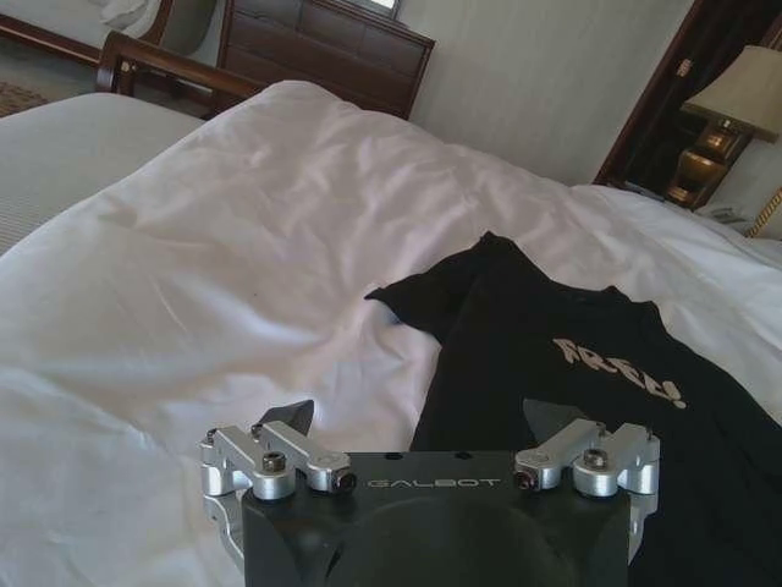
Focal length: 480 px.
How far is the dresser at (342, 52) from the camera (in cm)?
262.1
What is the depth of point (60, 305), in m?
0.296
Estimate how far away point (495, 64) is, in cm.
317.9
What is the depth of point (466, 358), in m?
0.437
